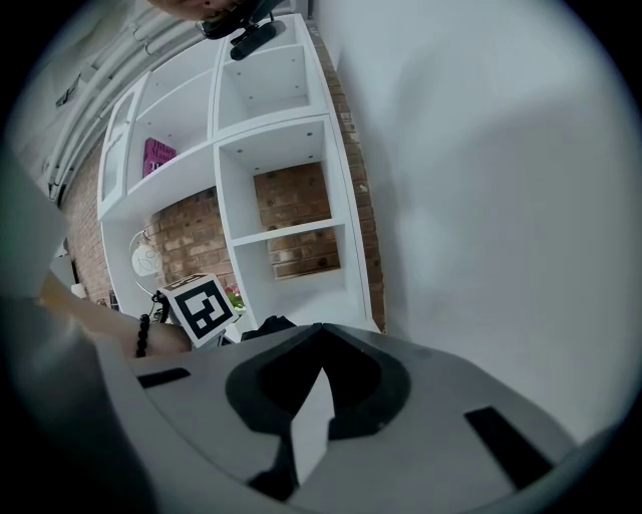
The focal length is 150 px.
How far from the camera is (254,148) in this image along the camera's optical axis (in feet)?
1.12

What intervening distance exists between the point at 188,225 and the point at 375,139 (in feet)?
3.07

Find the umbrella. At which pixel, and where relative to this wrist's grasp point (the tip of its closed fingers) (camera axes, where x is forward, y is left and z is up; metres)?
[267,325], offset (0.149, 0.095, -0.087)

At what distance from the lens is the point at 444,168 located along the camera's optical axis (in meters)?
0.24

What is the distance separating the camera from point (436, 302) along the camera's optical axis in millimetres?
341

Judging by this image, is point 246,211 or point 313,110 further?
point 246,211

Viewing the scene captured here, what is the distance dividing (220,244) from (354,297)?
0.64 m

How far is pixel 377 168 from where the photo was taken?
51.9 centimetres

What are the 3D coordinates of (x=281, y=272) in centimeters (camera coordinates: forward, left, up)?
(67.3, 18.6, -10.0)

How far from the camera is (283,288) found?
1.900 ft

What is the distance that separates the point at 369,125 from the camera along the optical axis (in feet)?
1.56

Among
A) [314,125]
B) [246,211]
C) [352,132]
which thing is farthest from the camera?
[352,132]

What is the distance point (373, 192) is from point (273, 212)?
438 mm

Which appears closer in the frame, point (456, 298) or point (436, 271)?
point (456, 298)

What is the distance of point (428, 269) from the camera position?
0.36 m

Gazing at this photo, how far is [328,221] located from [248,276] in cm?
24.8

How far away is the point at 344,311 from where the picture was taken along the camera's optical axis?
42.5 cm

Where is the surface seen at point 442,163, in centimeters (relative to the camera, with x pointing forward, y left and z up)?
(24.0, -25.1, 18.2)

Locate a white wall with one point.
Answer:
(482, 181)
